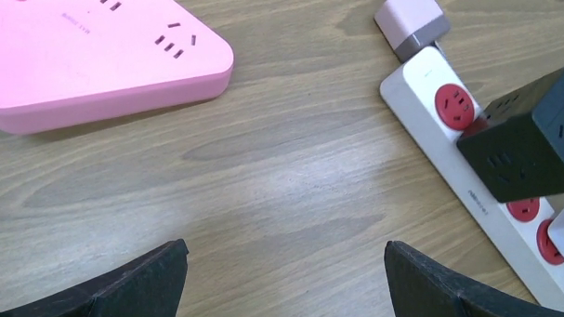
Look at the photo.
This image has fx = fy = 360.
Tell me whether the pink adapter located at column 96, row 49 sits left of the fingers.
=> Yep.
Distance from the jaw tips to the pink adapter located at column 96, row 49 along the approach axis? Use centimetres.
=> 10.7 centimetres.
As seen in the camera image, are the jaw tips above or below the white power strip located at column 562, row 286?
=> Above.
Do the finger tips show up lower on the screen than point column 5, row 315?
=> Nope.
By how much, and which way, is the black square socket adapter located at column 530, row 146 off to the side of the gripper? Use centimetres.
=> Right 14.3 centimetres.
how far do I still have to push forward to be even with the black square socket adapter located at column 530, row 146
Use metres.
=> 0.081 metres.
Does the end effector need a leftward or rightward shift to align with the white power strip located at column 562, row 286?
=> Right.
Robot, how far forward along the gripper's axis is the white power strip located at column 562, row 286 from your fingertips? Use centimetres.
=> 4.7 centimetres.
